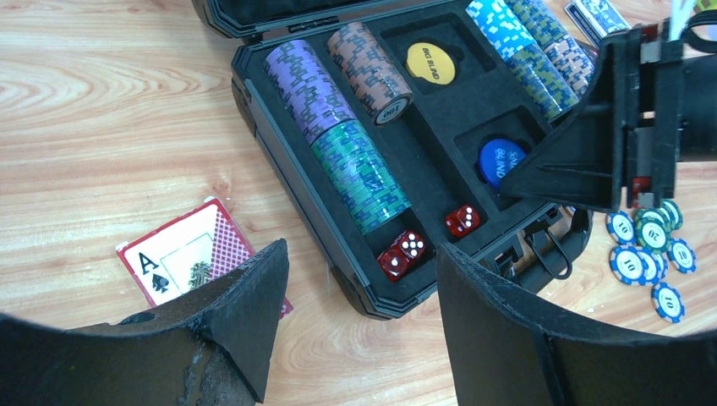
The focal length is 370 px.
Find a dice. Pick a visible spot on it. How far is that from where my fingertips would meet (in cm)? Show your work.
Where the fingertips would meet: pixel (361, 249), depth ≈ 14.9 cm
Dice: pixel (462, 220), depth ≈ 26.2 cm
Forward = object depth − fingertip depth = 26.2 − 14.9 = 11.3 cm
Right of the fingertips ≈ 7.1 cm
Down from the fingertips ≈ -0.7 cm
Straight-line distance = √(forward² + right² + down²) = √(11.3² + 7.1² + (-0.7)²) = 13.4 cm
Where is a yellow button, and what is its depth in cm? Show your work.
Position in the image: (429, 65)
Edge pixels: (408, 55), (455, 71)
Size in the image = √((455 − 408)² + (71 − 55)²) = 50 px
True size ≈ 4.6 cm
Distance from the camera = focal length × true size / size in the image = 370 × 4.6 / 50 = 34.0 cm
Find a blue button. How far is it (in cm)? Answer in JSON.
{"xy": [501, 152], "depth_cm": 30.3}
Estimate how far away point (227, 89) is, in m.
0.293
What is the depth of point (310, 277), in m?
0.262
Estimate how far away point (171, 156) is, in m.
0.261
